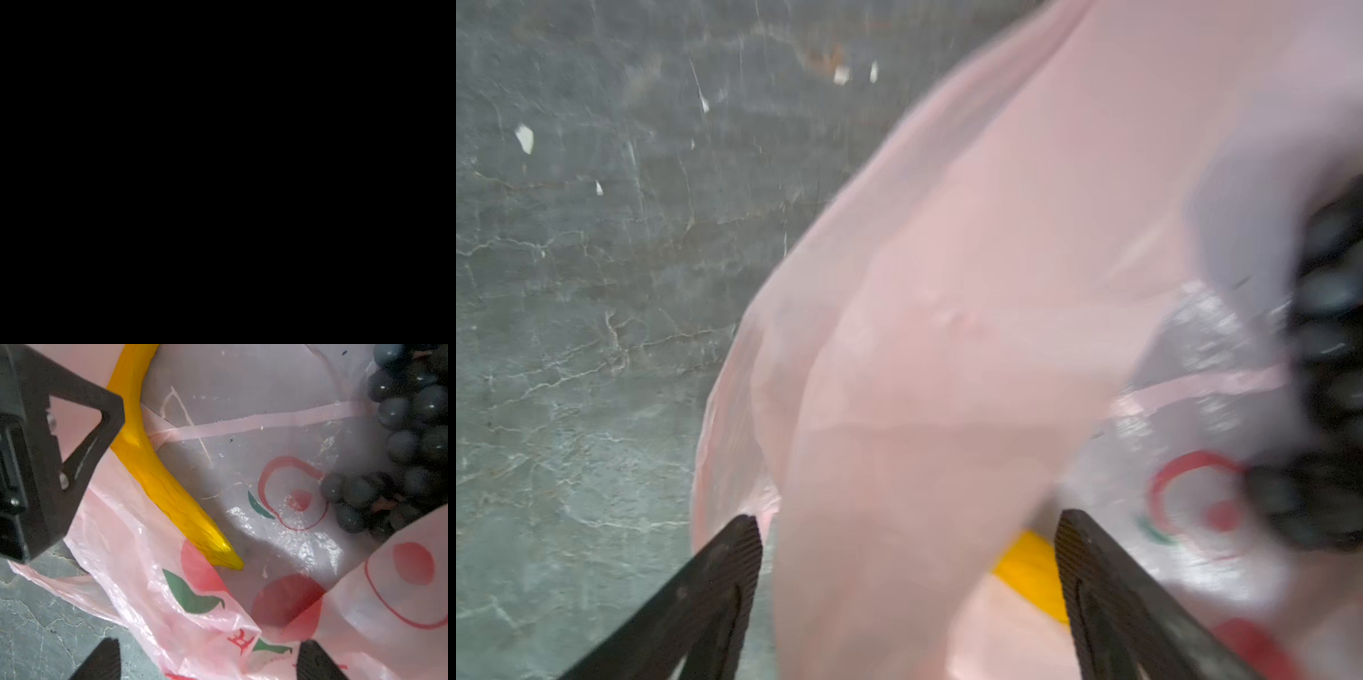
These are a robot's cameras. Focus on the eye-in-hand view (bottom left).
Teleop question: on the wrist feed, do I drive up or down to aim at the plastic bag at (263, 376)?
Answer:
up
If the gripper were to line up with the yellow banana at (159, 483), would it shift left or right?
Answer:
left
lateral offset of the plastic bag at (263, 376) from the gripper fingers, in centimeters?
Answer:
4.2 cm to the right
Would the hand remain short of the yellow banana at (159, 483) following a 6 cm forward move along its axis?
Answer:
yep
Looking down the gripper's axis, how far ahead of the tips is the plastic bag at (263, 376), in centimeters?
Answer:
roughly 16.4 cm
